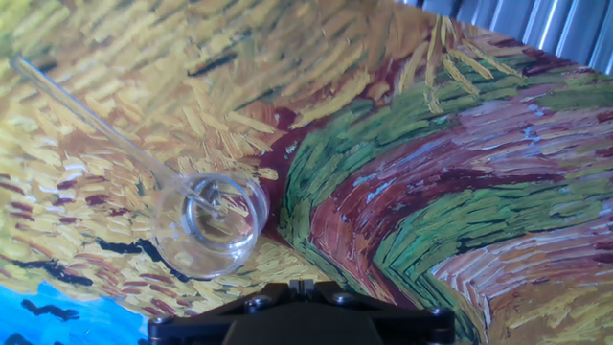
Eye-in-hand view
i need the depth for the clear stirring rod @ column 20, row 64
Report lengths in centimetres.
49.3 centimetres
